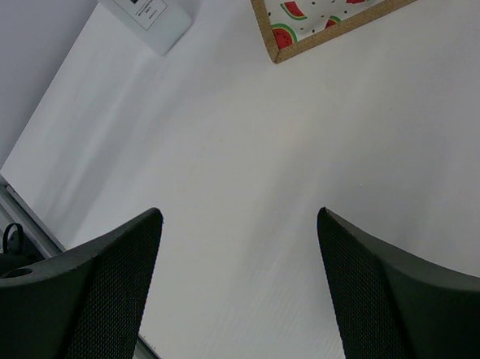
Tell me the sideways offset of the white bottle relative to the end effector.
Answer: Left 5.2 inches
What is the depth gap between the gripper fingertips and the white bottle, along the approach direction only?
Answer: 14.4 inches
